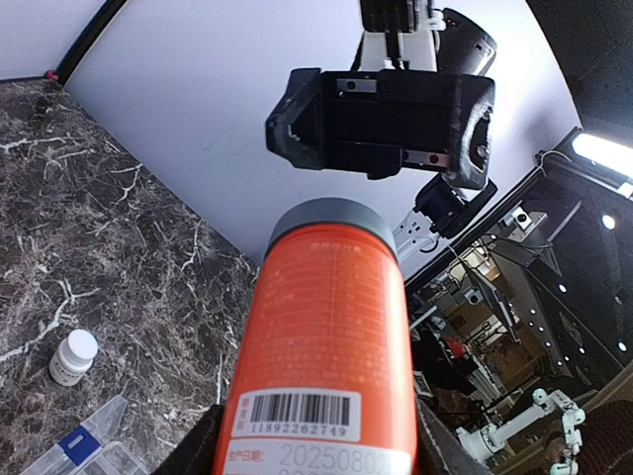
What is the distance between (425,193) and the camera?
564 millimetres

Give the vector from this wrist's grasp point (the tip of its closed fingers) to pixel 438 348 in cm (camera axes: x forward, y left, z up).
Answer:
(320.4, -138.1, -110.9)

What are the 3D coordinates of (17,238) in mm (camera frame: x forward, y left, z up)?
(285, 328, 0)

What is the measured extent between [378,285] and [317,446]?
4.9 cm

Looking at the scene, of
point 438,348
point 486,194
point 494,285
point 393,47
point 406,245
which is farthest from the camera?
point 438,348

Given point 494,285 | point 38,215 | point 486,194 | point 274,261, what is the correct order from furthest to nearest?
point 494,285 > point 486,194 > point 38,215 > point 274,261

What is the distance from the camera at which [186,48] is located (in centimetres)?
61.4

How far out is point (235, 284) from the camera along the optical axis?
62.6 cm

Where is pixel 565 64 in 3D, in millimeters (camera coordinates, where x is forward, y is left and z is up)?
(1866, -1999, 1353)

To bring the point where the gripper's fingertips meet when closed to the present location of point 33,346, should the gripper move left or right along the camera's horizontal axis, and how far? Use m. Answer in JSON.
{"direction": "left", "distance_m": 0.260}

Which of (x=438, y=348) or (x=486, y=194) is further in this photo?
(x=438, y=348)

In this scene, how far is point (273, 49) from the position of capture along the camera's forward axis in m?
0.635

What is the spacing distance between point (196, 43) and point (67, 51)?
0.310 metres

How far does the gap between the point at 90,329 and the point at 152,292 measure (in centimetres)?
12.8

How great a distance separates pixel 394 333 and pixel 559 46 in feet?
9.710

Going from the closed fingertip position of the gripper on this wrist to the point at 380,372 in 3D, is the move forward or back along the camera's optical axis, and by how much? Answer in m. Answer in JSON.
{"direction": "back", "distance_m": 0.021}

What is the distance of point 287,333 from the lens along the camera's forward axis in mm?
78

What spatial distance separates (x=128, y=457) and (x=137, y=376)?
98mm

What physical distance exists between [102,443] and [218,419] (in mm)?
260

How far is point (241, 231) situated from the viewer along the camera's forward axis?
0.802 metres

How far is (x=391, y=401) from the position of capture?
2.64 inches

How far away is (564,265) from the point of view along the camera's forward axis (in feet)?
13.324

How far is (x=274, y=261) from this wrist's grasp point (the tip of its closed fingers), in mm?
50

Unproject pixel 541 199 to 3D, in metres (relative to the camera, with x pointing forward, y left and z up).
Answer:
(0.797, -0.657, 0.111)

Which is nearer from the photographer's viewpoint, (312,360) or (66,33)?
(312,360)

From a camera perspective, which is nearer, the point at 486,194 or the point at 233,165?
the point at 486,194

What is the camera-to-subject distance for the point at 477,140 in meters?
0.170
